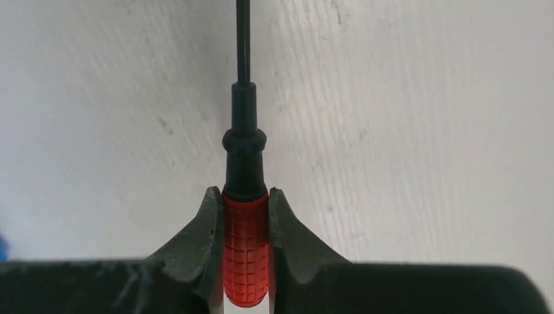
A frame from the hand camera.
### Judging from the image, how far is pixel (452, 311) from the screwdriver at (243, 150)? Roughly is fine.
approx. 10 cm

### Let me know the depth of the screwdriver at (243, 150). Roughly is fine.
approx. 13 cm

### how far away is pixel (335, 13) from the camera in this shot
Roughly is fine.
approx. 16 cm

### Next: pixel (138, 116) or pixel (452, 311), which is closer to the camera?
pixel (452, 311)

